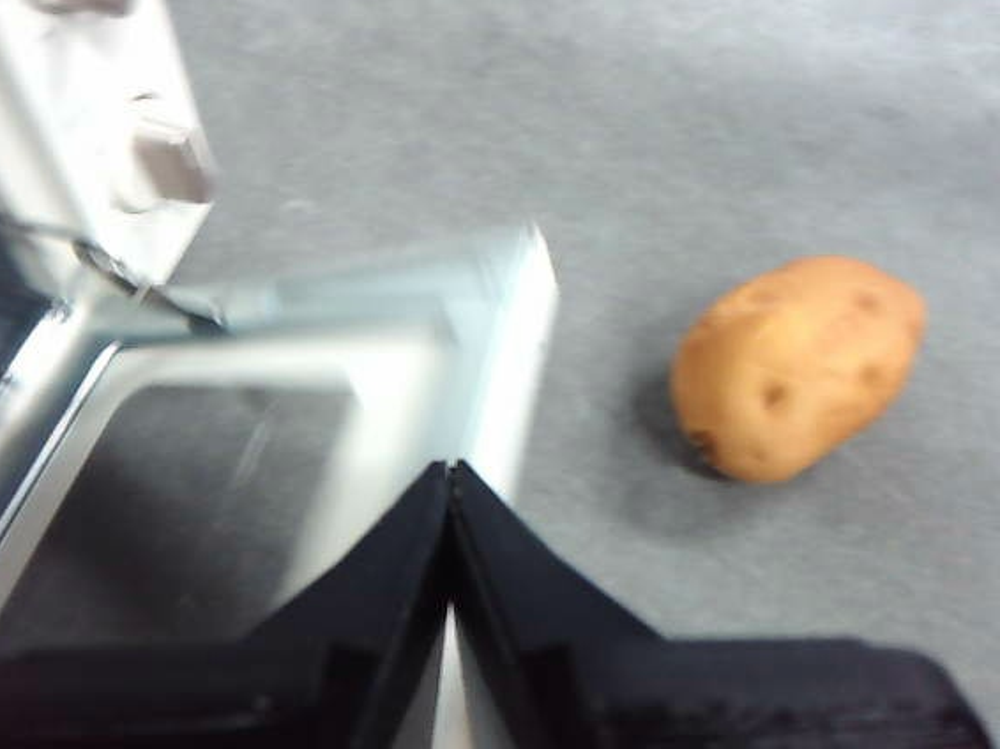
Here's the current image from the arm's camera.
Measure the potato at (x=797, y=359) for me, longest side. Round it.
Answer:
~9cm
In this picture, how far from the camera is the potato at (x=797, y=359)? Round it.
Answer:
~25cm
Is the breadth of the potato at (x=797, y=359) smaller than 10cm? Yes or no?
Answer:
yes
